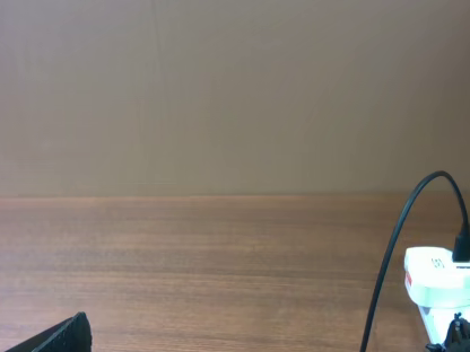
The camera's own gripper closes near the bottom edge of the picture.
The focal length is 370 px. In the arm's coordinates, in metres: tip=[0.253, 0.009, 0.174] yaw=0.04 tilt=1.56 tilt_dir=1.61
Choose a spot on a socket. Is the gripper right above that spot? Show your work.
Socket: pixel (450, 283)
Where the gripper would land: below the image
Offset right in the image ≈ 0.153 m
Offset up in the image ≈ 0.187 m
Image right, in the arm's axes = (cos(yaw), sin(yaw)) = (cos(0.04), sin(0.04)) = (0.999, 0.040)
Image up, in the arm's axes = (-sin(yaw), cos(yaw)) = (-0.040, 0.999)
Move = offset right × image right + offset up × image up = 0.153 × (0.999, 0.040) + 0.187 × (-0.040, 0.999) = (0.145, 0.193) m
Target = tip + move = (0.253, 0.009) + (0.145, 0.193) = (0.398, 0.202) m
Length of the move = √(0.145² + 0.193²) = 0.241 m
Lined up (within 0.02 m)? 0.241 ≥ 0.02, so no
